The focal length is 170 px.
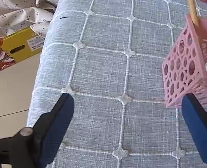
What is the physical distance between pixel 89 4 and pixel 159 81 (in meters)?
0.181

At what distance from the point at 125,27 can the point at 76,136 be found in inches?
7.08

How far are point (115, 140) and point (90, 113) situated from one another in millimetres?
44

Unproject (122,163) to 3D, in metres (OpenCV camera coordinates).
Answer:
(0.019, 0.094, 0.187)

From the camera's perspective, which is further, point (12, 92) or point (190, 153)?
point (12, 92)

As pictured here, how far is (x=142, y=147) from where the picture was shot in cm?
19.6

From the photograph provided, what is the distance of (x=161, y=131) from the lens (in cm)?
20.6

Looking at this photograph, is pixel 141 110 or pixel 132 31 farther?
pixel 132 31

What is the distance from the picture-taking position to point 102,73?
9.20 inches

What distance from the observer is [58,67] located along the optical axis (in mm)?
233

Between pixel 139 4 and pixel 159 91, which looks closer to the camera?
pixel 159 91

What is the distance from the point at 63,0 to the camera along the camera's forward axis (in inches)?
11.90

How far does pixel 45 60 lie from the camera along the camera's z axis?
246 millimetres

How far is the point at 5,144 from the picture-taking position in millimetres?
75

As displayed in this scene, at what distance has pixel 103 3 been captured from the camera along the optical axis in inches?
11.36

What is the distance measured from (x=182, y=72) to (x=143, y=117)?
0.075 m

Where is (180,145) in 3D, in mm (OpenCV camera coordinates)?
(93, 82, 196)

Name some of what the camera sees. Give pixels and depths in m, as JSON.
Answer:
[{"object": "pink perforated plastic utensil basket", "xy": [194, 71], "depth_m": 0.145}, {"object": "table", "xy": [106, 49], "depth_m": 0.249}]
